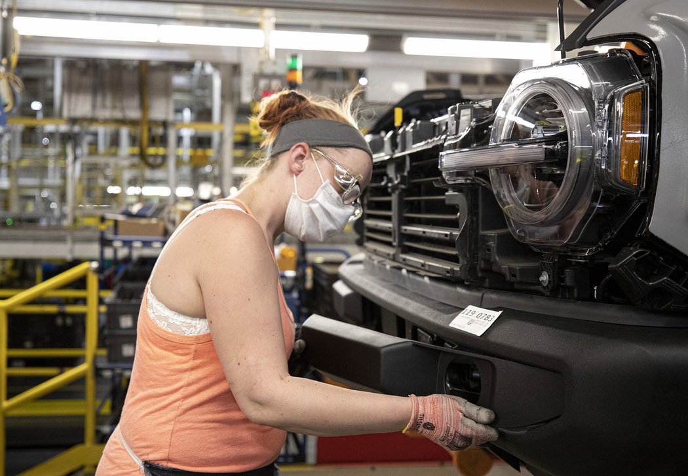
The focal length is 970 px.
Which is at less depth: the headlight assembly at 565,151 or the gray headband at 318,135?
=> the headlight assembly
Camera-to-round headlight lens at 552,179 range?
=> 156 cm
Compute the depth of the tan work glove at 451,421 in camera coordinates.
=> 159 cm
